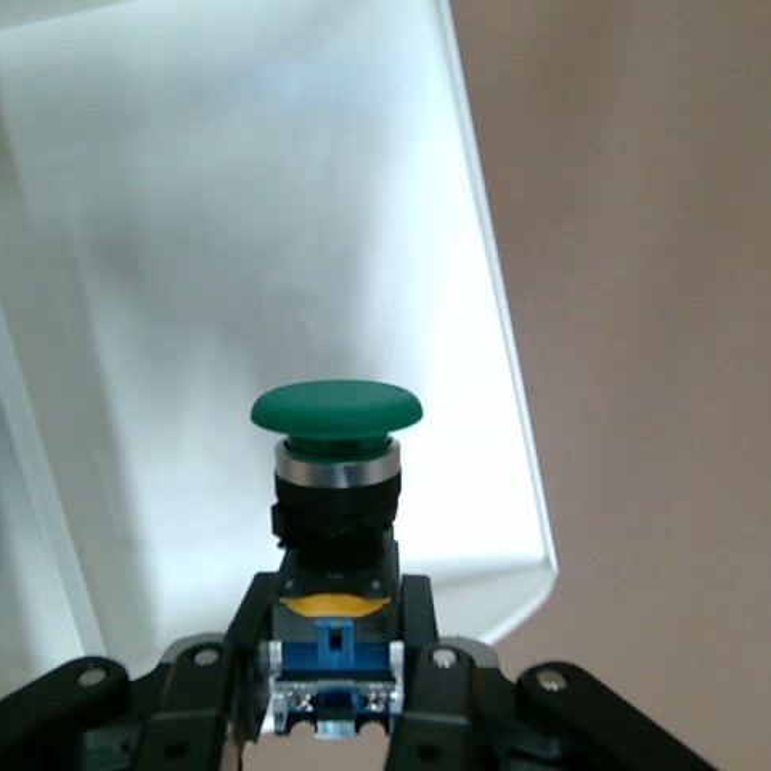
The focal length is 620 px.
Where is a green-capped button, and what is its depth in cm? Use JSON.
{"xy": [330, 418], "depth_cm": 14.1}
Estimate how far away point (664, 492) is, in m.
0.336
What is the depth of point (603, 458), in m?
0.333
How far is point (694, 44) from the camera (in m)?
0.300
